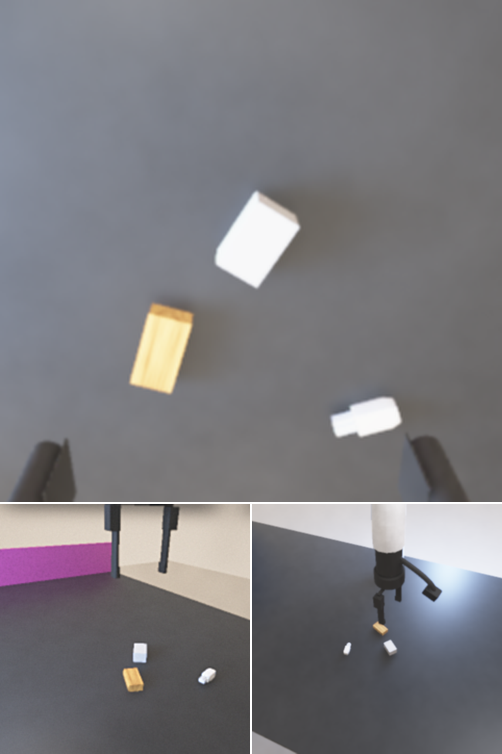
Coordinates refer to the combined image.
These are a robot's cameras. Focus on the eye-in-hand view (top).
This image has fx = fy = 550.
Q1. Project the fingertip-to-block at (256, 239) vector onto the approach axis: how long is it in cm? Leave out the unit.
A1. 17

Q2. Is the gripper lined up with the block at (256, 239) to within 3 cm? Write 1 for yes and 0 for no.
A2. 1

